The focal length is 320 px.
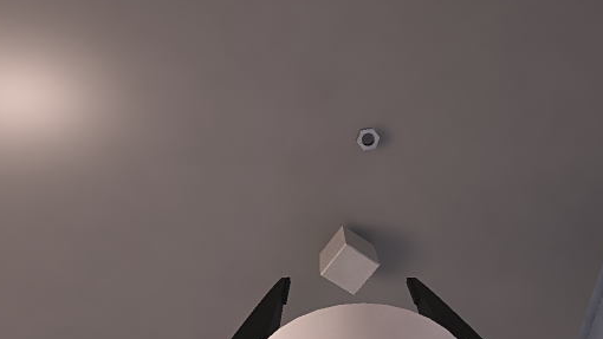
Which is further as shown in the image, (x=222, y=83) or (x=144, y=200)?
(x=144, y=200)

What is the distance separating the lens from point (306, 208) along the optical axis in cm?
27.7

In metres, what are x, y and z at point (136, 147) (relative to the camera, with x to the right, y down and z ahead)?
(-0.131, -0.017, 0.270)

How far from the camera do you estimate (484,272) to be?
28.6 centimetres

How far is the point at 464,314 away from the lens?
0.978ft

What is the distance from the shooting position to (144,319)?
31.2 cm

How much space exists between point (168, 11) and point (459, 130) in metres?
0.238

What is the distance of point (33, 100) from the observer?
0.866 ft

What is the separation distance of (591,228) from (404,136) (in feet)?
0.647

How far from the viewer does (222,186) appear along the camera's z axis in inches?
10.82

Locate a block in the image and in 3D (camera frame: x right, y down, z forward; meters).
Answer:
(348, 260), at (0.037, 0.072, 0.250)

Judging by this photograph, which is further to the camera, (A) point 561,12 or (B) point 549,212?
(B) point 549,212

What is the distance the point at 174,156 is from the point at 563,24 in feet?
1.042

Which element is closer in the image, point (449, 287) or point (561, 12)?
point (561, 12)

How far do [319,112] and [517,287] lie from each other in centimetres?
25.0

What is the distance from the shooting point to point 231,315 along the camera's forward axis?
308 millimetres

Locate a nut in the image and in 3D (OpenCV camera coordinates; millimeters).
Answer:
(374, 139), at (58, -23, 253)

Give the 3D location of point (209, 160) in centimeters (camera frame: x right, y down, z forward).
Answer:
(-7.4, -0.7, 27.0)

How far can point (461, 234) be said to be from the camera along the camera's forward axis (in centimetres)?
27.7
